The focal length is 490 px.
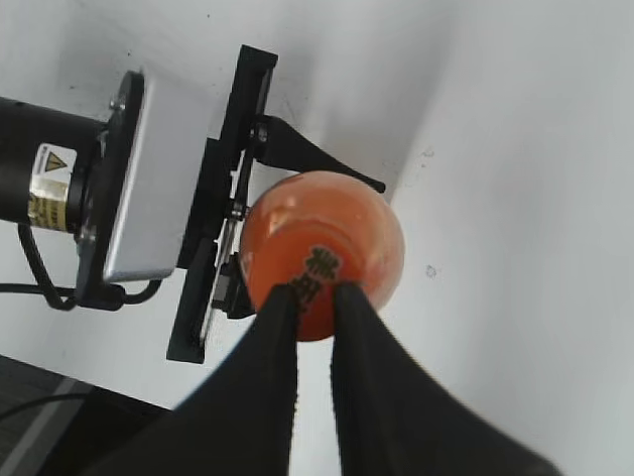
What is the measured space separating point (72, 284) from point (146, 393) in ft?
0.330

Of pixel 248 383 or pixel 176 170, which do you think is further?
pixel 176 170

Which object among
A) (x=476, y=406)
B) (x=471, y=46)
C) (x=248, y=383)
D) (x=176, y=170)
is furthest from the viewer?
(x=476, y=406)

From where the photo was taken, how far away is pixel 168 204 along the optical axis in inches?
6.41

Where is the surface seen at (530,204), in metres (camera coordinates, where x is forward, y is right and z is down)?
(0.340, 0.147, -0.023)

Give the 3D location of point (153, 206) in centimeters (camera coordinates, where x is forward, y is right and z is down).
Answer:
(16.0, -5.3, -1.0)

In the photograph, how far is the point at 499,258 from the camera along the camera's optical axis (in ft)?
1.141

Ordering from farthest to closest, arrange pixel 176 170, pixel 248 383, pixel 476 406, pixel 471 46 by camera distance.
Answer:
pixel 476 406, pixel 471 46, pixel 176 170, pixel 248 383

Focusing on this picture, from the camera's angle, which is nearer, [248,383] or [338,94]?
[248,383]

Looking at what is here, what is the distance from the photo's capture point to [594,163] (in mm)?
332

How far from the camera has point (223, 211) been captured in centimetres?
22.5

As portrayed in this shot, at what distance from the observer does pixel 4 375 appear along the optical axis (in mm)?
1116

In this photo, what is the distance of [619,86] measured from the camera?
1.062ft

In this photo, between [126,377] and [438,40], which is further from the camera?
[126,377]

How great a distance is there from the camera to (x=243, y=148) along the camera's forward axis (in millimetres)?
244

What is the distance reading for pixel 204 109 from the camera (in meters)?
0.164

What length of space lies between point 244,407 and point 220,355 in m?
0.321

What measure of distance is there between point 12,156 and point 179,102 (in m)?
0.096

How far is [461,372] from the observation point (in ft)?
1.189

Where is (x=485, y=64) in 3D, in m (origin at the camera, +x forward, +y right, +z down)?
(0.330, 0.114, -0.117)

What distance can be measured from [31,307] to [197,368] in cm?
13.6

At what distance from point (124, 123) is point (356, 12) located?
0.232 meters

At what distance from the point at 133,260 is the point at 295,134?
10.8 cm
